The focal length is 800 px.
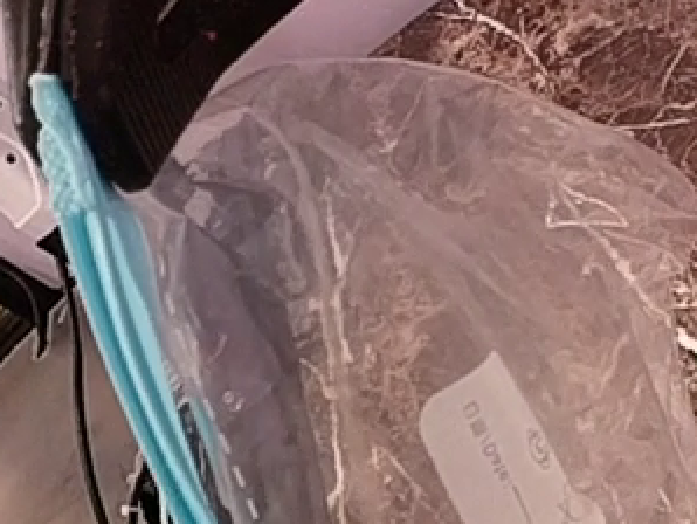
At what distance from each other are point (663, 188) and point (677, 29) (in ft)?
0.379

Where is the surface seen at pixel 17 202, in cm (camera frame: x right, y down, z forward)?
(-18.5, -3.7, 42.4)

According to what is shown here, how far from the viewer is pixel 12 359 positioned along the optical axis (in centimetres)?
77.3

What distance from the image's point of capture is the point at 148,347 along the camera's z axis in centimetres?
8.4

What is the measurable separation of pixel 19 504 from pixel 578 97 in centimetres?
53.4

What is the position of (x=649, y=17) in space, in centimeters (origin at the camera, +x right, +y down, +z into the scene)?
(17.1, -14.8, 43.4)

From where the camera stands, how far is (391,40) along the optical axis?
604mm

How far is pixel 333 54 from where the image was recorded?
0.644 meters

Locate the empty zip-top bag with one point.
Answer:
(504,469)

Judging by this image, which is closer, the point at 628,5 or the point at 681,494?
the point at 681,494

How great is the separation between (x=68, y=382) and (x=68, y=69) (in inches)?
24.78

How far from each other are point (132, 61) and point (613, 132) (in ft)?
1.189

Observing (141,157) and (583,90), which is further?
(583,90)

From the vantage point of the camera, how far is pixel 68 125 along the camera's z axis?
0.075 m

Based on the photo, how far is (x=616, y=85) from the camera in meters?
0.422

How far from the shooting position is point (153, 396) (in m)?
0.084

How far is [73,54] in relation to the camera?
0.250ft

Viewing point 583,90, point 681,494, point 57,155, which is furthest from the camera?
point 583,90
